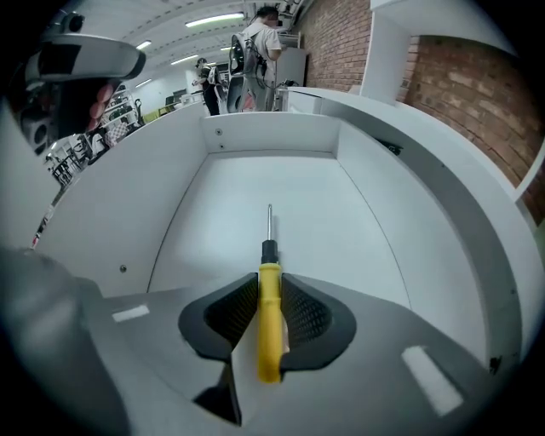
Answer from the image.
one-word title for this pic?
Screwdriver

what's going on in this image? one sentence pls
A gripper holds a yellow-handled screwdriver over an open white drawer, with people and a brick wall in the background.

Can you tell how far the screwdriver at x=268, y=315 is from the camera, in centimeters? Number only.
9.7

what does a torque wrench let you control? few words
how tightly a bolt is turned

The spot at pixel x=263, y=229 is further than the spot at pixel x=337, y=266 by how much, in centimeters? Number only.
2.9

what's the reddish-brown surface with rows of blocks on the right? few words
a brick wall

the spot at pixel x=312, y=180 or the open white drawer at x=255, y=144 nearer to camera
spot at pixel x=312, y=180

